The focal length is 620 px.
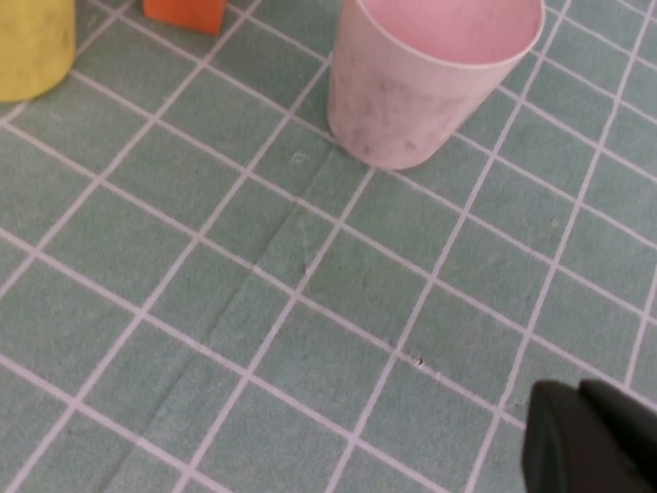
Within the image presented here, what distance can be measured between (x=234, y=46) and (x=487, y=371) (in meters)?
0.198

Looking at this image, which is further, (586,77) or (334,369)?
(586,77)

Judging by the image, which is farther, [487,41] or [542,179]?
[542,179]

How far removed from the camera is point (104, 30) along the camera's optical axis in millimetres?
301

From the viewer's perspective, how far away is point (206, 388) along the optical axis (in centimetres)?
24.0

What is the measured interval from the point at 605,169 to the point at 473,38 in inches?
4.37

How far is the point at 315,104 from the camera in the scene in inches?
12.18

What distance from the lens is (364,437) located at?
0.805ft

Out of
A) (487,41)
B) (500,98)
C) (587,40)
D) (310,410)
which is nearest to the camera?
(310,410)

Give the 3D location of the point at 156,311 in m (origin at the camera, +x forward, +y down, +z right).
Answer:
(0.248, 0.023, -0.066)

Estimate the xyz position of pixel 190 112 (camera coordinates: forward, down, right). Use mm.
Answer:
(292, -67, -61)

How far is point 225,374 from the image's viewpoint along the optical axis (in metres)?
0.244

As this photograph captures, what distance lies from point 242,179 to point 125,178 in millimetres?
50

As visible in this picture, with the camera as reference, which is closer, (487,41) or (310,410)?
(310,410)

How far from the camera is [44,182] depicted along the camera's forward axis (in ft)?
0.858

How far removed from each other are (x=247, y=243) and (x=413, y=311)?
0.257 ft

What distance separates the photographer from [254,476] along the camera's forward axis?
231mm

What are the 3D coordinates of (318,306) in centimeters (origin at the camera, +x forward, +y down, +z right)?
(26.4, 2.2, -0.1)

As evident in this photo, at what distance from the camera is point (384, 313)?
26.9cm

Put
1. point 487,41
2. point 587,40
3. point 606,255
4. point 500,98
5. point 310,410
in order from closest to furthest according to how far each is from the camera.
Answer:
point 310,410 → point 487,41 → point 606,255 → point 500,98 → point 587,40

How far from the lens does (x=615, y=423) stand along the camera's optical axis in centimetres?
9.5

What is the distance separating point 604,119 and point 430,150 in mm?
125
